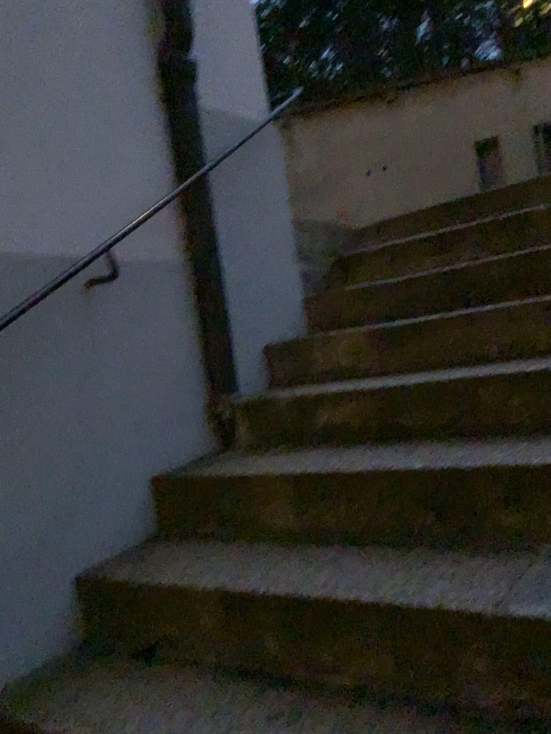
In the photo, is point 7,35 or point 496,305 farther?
point 496,305

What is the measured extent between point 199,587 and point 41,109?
54.0 inches

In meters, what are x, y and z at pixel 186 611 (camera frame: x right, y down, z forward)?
(-0.20, 0.56, 1.66)

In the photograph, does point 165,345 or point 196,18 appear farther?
point 196,18

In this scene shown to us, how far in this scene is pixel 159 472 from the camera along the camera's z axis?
2252 mm

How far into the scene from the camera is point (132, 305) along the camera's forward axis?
223cm

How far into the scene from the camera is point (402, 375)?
2.14m

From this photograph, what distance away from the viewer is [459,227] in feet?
9.64

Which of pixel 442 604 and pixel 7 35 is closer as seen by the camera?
pixel 442 604

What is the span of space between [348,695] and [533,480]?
0.57 m

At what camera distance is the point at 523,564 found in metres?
1.44

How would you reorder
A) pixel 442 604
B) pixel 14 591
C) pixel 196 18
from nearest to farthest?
1. pixel 442 604
2. pixel 14 591
3. pixel 196 18

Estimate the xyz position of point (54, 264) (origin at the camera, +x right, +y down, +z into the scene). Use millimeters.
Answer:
(-616, -287, 2006)

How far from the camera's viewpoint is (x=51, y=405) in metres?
1.94

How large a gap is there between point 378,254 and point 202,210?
3.11ft

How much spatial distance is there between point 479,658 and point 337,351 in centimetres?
139

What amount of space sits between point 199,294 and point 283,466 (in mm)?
747

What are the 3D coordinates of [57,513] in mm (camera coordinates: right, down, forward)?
(-573, 387, 1916)

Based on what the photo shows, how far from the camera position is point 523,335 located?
2.13m

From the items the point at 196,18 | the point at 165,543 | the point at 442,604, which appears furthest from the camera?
the point at 196,18

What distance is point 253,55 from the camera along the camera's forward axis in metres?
3.00

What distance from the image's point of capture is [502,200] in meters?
2.92

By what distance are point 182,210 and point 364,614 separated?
4.93 feet
